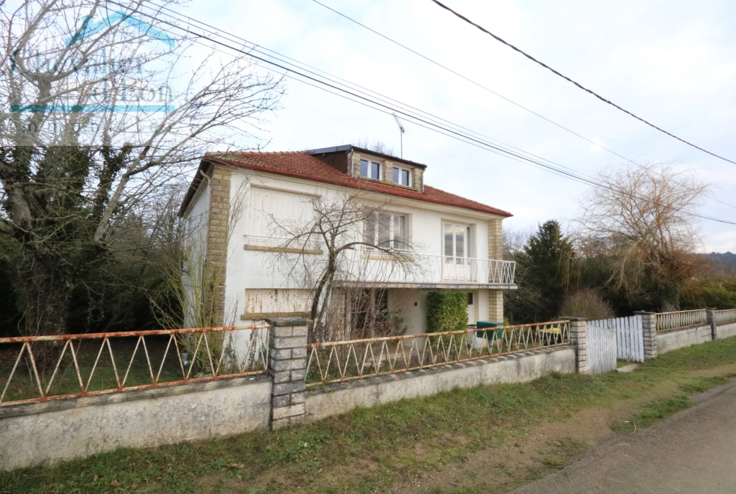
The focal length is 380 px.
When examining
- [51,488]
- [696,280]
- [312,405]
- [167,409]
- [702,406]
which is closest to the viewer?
[51,488]

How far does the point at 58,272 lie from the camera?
7090 millimetres

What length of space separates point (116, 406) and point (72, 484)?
65 centimetres

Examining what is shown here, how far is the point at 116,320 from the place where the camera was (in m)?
11.8

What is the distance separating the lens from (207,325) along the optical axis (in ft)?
23.7

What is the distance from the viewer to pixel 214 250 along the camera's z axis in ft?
26.7

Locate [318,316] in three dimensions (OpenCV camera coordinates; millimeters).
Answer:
(-864, 1211, 6590)

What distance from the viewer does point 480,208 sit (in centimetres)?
1302

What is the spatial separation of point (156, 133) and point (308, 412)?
5.53 metres

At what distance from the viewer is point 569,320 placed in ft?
27.3

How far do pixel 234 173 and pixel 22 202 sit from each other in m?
3.74

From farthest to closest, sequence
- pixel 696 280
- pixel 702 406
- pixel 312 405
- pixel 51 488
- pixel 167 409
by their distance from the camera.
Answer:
pixel 696 280 > pixel 702 406 > pixel 312 405 > pixel 167 409 > pixel 51 488

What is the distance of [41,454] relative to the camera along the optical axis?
3.32 meters

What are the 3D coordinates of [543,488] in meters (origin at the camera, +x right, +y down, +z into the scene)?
(1.70, 2.34, 3.65)

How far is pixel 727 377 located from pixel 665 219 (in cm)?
926

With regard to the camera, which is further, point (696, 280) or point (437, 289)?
point (696, 280)

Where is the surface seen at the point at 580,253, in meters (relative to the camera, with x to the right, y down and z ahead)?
(9.96, 0.30, 17.67)

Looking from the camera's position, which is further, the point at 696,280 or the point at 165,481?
the point at 696,280

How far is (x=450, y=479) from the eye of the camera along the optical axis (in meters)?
3.80

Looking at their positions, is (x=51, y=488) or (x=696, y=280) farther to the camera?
(x=696, y=280)

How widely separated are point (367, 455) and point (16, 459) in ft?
10.5

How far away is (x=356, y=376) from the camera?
17.3 ft

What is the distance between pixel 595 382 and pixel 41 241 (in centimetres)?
1013
